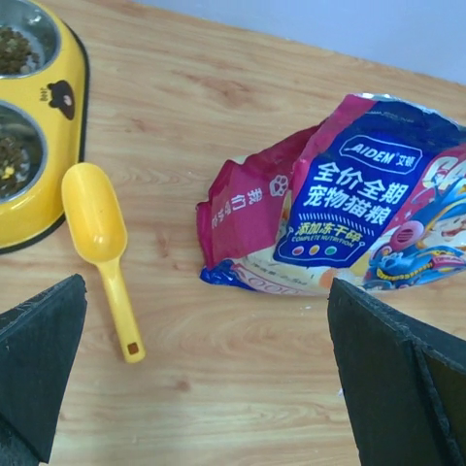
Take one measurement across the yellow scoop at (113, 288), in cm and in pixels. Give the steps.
Actual size ≈ 23.0 cm
Edge pixels: (78, 163), (134, 361)
Apparent size = √((134 − 78)² + (361 − 163)²) = 206 px
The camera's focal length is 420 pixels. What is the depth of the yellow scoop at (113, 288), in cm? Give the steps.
Depth = focal length × actual size / apparent size = 420 × 23.0 / 206 = 46.9 cm
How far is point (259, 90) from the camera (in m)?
0.688
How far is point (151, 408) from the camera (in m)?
0.456
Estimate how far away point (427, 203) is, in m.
0.370
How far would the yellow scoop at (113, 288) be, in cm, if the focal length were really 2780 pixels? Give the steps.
Depth = focal length × actual size / apparent size = 2780 × 23.0 / 206 = 310.4 cm
